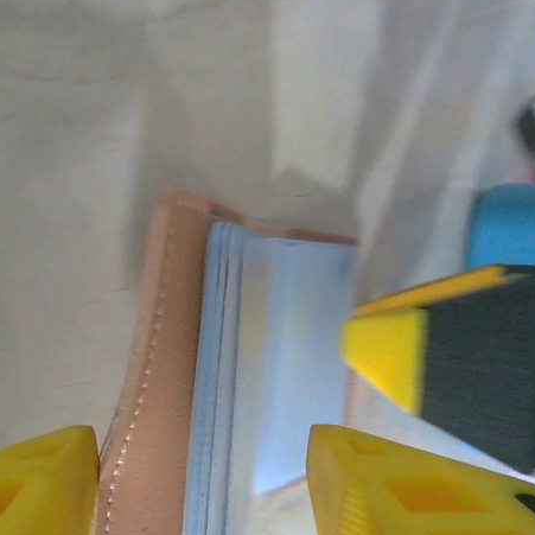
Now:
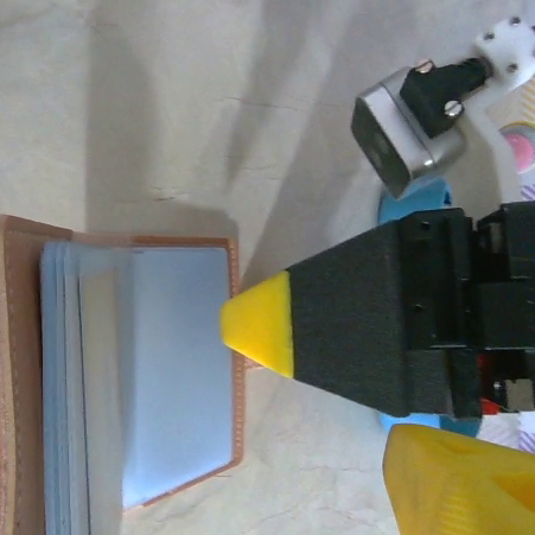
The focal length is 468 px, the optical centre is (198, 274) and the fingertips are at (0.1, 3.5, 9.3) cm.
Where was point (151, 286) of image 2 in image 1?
[296, 280]
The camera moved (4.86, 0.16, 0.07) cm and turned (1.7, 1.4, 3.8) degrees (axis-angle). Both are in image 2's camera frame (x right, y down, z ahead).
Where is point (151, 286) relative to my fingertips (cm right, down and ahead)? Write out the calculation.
Match in image 1: (296, 280)
Lens distortion: small
Corrected for the turn = (296, 280) rotated by (-1.7, -1.4, -3.8) degrees = (285, 288)
Parallax in x = 285 − 151 = 134 px
Pixels from centre = 285 − 198 = 87 px
Depth = (focal length × move right − pixels from centre × move ahead) ÷ parallax = (468 × 4.86 − 87 × 0.07) ÷ 134 = (2274.48 − 6.09) ÷ 134 = 2268.39 ÷ 134 = 16.9 cm
Right of the camera = (x − centre x) × depth ÷ focal length = (151 − 198) × 16.9 ÷ 468 = -1.7 cm
Down from the camera = (y − centre y) × depth ÷ focal length = (286 − 274) × 16.9 ÷ 468 = 0.4 cm
From the fingertips = (right, down, depth) − fingertips = (-1.7, 0.4, 16.9) − (0.1, 3.5, 9.3) = (-1.8, -3.1, 7.6) cm
Would closing now pinch that exact spot? no
